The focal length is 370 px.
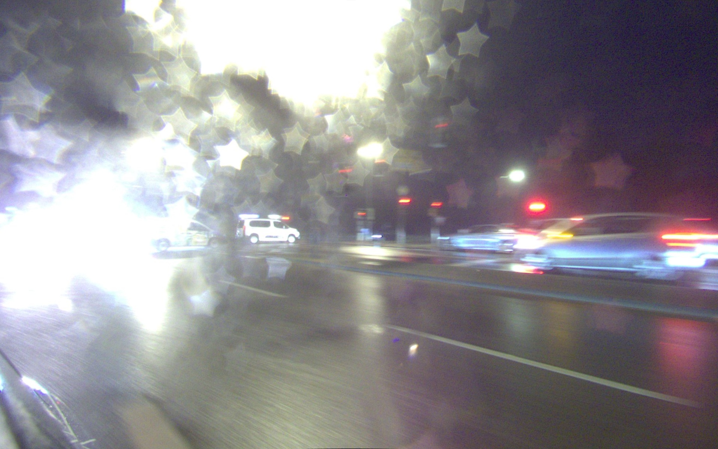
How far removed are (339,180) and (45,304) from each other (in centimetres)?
847

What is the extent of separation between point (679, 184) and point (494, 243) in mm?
20008

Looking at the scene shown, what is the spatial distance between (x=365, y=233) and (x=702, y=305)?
106 ft

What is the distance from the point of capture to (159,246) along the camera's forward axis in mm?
20192

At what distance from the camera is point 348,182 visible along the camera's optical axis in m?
13.2

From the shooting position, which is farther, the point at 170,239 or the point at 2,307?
the point at 170,239

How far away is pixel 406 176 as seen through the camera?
27579 millimetres

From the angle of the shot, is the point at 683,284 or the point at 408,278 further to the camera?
the point at 408,278

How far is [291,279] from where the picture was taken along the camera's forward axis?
9.44 metres

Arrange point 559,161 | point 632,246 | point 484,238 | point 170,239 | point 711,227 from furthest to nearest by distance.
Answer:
point 559,161 > point 170,239 > point 484,238 > point 711,227 > point 632,246

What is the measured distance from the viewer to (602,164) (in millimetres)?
31419

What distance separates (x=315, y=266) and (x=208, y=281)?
3.88 meters

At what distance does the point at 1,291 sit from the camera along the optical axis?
870 cm

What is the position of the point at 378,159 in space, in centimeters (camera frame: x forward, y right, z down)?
(2734, 184, -456)

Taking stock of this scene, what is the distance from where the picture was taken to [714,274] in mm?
8956

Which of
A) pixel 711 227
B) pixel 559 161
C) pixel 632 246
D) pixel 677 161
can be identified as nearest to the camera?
pixel 632 246

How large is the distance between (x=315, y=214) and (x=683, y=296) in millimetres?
10601

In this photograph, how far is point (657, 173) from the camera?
3007 centimetres

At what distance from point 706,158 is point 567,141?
373 inches

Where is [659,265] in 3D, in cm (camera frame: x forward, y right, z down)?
(820, 672, 91)

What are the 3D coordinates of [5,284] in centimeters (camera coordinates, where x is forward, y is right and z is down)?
(989, -923, 159)

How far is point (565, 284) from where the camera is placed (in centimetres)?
728
